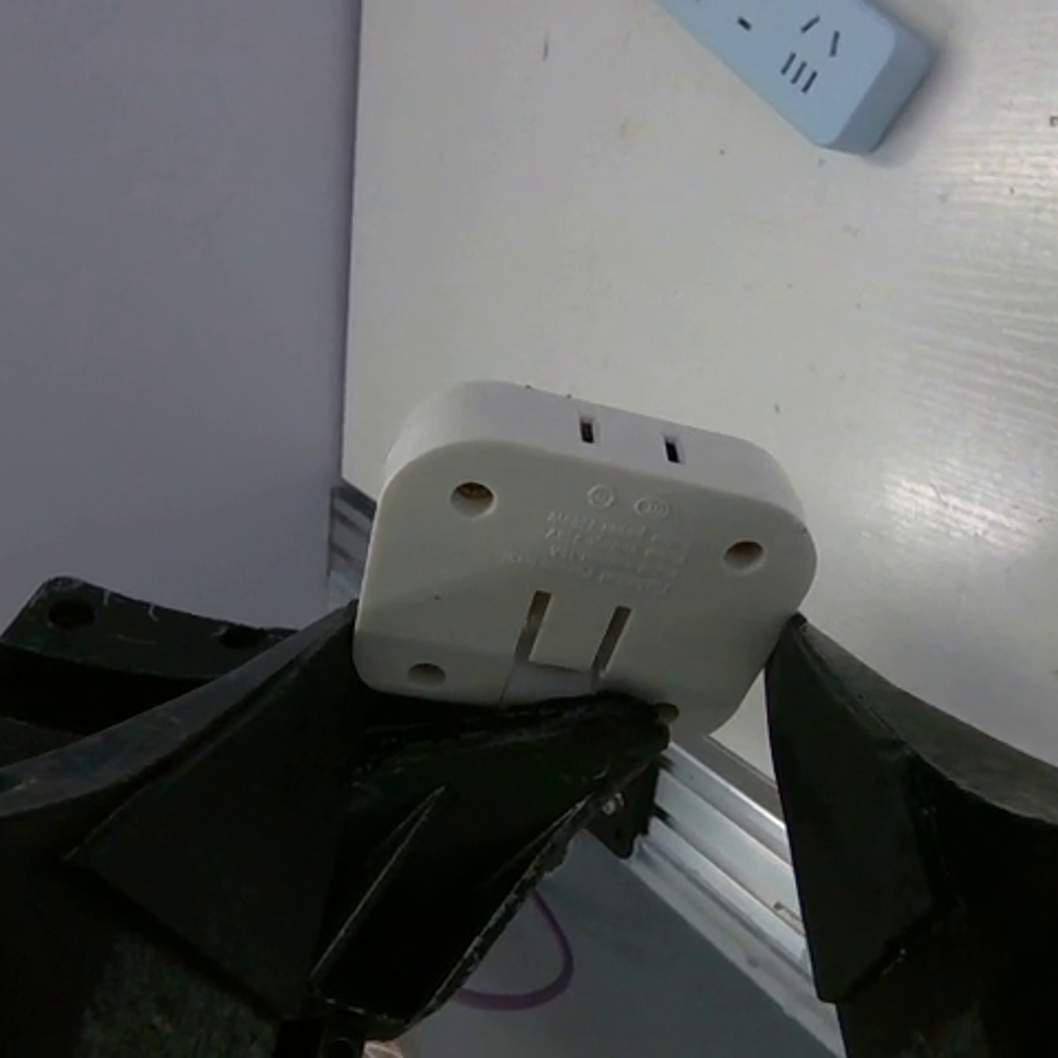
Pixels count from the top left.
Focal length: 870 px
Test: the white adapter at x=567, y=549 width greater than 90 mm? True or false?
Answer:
False.
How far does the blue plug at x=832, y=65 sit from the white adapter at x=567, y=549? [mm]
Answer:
About 255 mm, straight-line.
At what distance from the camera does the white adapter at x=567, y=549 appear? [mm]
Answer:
I'd estimate 125 mm.
